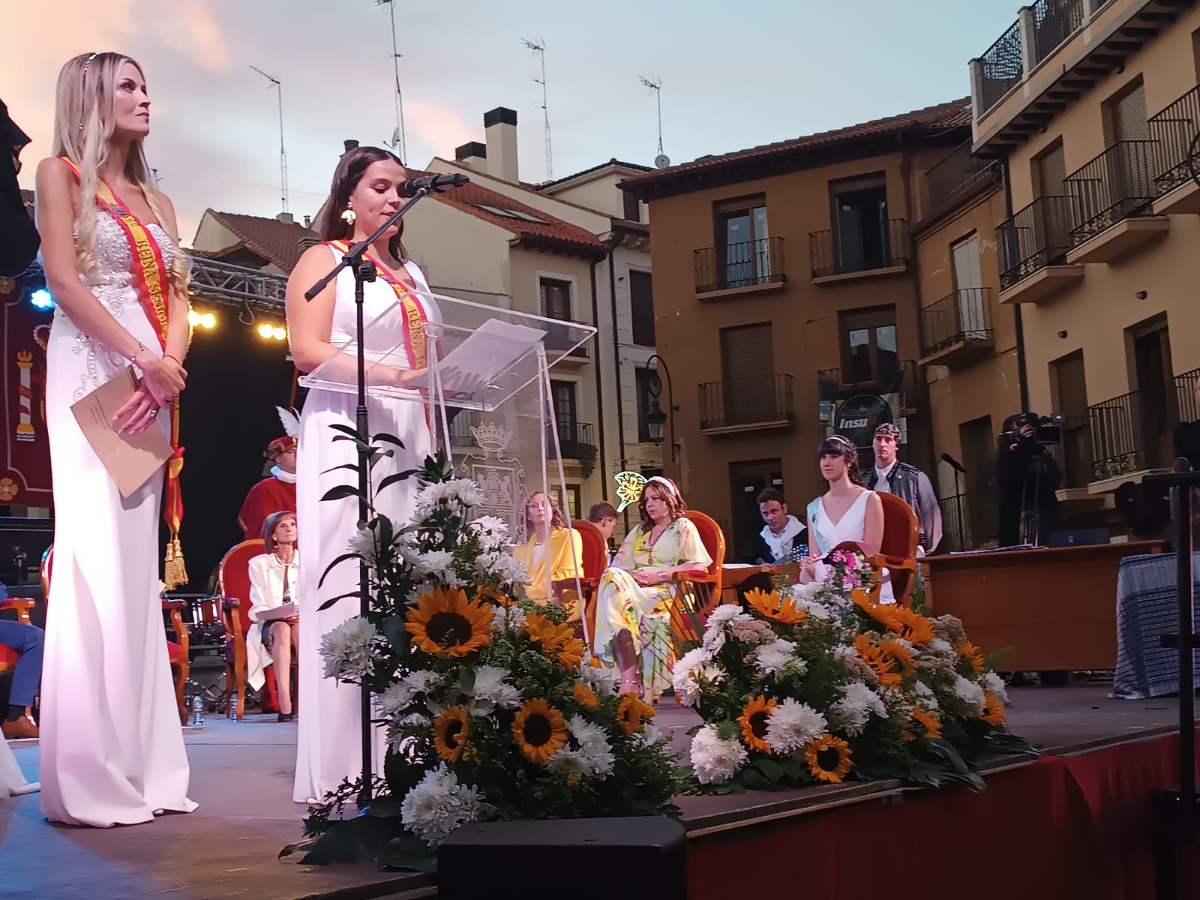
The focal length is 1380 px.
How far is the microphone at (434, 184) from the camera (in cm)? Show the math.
Edges: (397, 189), (469, 178)
Actual size parallel to the image plane ≈ 18.9 cm
Apparent size = √((469 - 397)² + (189 - 178)²) = 73 px
Depth = focal length × actual size / apparent size = 1380 × 18.9 / 73 = 357.3 cm
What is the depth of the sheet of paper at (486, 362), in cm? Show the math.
Edges: (446, 396), (525, 326)
Actual size parallel to the image plane ≈ 26.9 cm
Apparent size = √((525 - 446)² + (396 - 326)²) = 106 px
Depth = focal length × actual size / apparent size = 1380 × 26.9 / 106 = 350.2 cm
